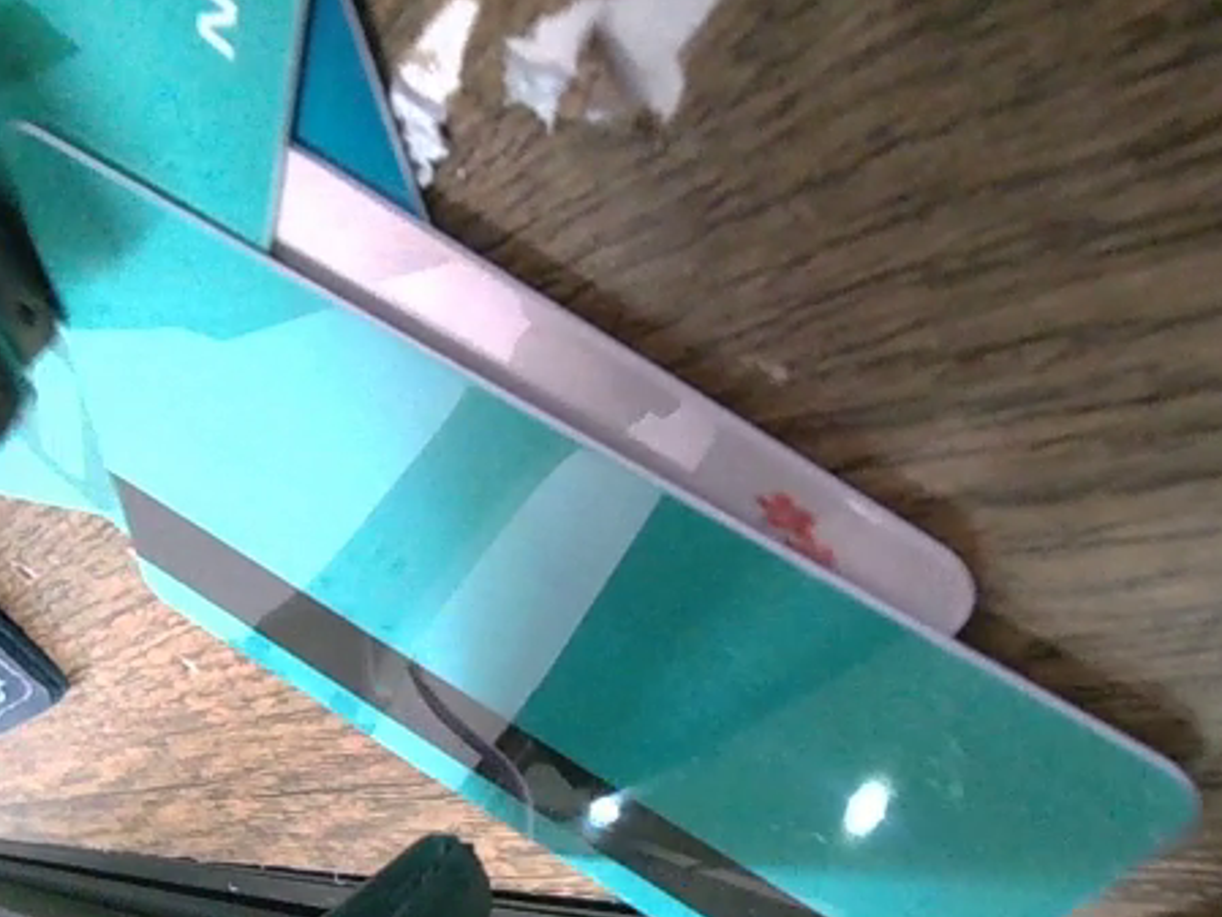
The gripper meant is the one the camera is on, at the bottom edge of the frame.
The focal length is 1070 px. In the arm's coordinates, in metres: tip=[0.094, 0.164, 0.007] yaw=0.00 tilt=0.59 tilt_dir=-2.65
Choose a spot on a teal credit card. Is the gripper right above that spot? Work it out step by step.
Teal credit card: at (853, 809)
Spot straight below the gripper: (736, 900)
Offset right in the image: about 0.011 m
Offset up in the image: about 0.027 m
Image right, in the arm's axes = (cos(yaw), sin(yaw)) = (cos(0.00), sin(0.00)) = (1.000, 0.000)
Image up, in the arm's axes = (-sin(yaw), cos(yaw)) = (0.000, 1.000)
Move = offset right * image right + offset up * image up = 0.011 * (1.000, 0.000) + 0.027 * (0.000, 1.000) = (0.011, 0.027) m
New position = tip + move = (0.094, 0.164) + (0.011, 0.027) = (0.105, 0.191) m
Distance to move = sqrt(0.011^2 + 0.027^2) = 0.029 m
Lined up (within 0.02 m)? 0.029 >= 0.02, so no
